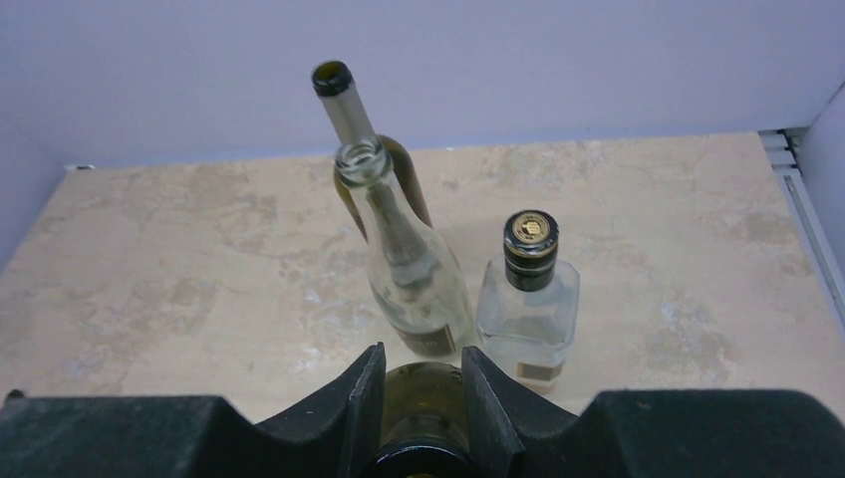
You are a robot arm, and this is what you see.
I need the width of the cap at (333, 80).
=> 2.8 cm
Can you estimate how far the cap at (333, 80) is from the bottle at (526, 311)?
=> 20.3 cm
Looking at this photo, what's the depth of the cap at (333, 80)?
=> 29.7 cm
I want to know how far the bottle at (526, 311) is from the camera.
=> 27.6 cm
